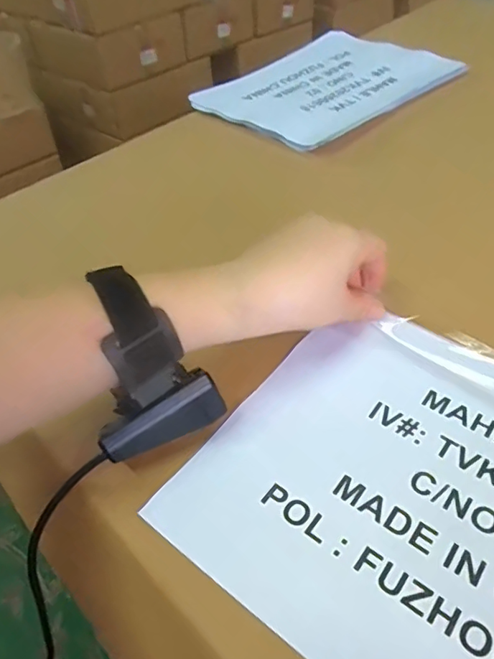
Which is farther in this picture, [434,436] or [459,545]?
[434,436]

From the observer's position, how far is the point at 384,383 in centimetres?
32.7

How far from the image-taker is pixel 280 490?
28.2 centimetres

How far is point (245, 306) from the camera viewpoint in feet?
0.905

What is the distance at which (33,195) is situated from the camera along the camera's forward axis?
0.561 meters

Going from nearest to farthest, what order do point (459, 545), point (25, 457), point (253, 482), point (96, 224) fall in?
1. point (459, 545)
2. point (253, 482)
3. point (25, 457)
4. point (96, 224)

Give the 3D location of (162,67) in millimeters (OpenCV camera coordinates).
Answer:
(-313, -972, 1910)

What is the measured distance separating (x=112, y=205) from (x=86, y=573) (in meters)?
0.452

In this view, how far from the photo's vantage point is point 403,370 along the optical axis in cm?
33.4

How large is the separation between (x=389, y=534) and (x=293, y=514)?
0.049m

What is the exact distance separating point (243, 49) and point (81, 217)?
164.3 centimetres

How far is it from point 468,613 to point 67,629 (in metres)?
1.215

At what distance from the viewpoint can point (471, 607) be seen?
0.777ft

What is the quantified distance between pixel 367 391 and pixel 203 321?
12.1 cm

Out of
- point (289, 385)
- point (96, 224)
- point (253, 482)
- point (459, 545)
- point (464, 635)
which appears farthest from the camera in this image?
point (96, 224)

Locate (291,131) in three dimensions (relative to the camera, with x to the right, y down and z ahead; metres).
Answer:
(0.049, -0.221, 0.573)

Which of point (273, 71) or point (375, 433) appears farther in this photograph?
point (273, 71)

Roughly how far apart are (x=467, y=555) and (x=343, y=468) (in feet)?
0.239

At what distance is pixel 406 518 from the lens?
0.267 m

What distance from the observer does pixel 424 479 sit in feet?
0.924

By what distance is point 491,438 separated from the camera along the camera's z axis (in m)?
0.297

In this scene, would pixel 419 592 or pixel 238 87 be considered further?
pixel 238 87

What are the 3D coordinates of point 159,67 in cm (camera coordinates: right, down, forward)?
(-32.6, -97.7, 192.0)
